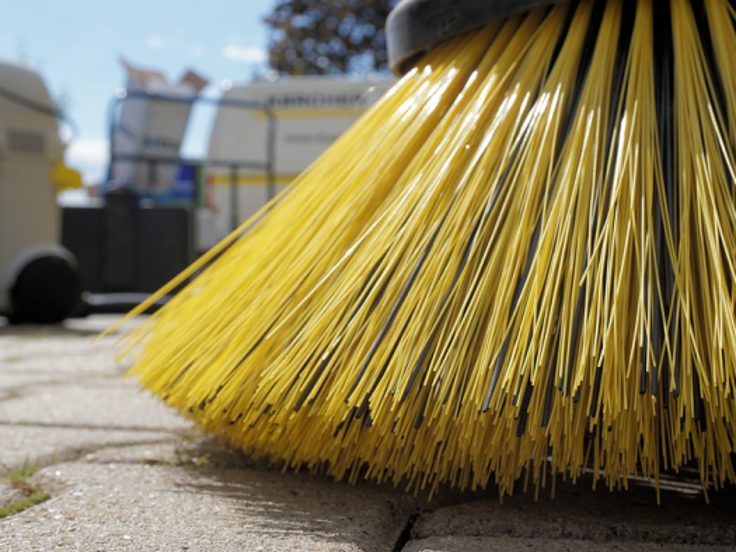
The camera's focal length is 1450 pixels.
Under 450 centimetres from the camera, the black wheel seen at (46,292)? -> yes
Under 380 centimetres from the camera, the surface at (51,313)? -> yes
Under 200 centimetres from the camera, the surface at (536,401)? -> yes
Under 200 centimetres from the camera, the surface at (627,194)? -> yes
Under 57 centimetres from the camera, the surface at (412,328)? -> no
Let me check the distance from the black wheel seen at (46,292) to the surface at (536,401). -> 1.963 metres
